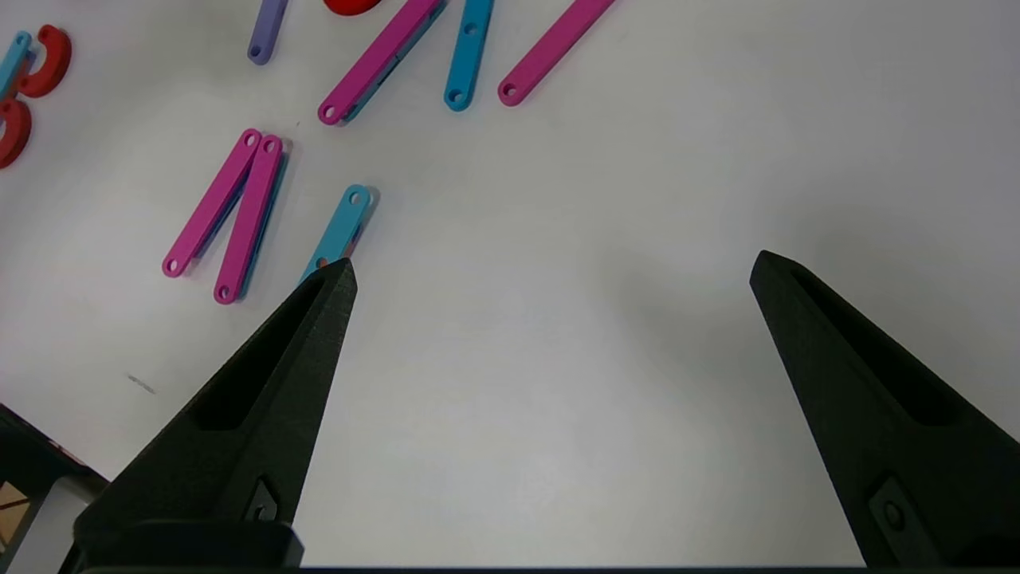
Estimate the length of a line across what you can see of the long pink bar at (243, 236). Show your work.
Physical size ≈ 12.8 cm
Endpoints: (222, 303), (275, 136)
Apparent size = √((275 - 222)² + (303 - 136)²) = 175 px
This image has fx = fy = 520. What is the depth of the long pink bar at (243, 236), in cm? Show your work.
Depth = focal length × physical size / apparent size = 520 × 12.8 / 175 = 38.0 cm
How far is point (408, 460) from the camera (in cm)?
31.9
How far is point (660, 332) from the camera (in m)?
0.29
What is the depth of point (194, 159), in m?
0.42
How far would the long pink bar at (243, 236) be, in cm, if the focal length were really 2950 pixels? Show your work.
Depth = focal length × physical size / apparent size = 2950 × 12.8 / 175 = 215.8 cm
